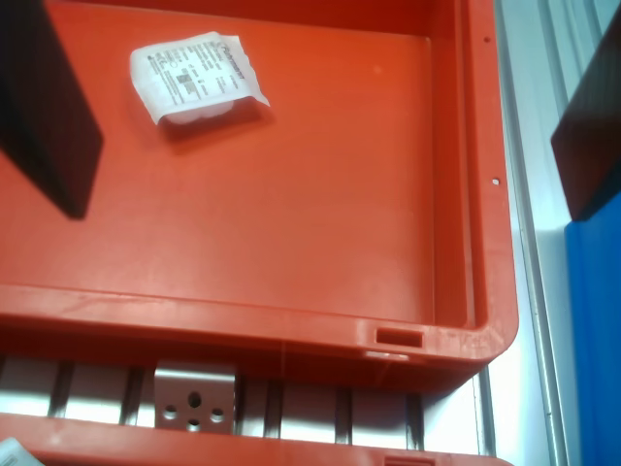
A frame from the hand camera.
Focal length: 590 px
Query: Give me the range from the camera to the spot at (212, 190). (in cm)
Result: 39.3 cm
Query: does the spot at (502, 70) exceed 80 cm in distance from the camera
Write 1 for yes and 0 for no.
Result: 0
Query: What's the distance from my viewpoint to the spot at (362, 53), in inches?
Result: 18.0 in
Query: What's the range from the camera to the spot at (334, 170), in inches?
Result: 16.0 in
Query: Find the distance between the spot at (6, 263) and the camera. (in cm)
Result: 36.0 cm
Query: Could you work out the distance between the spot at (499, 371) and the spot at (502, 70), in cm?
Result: 23.7 cm
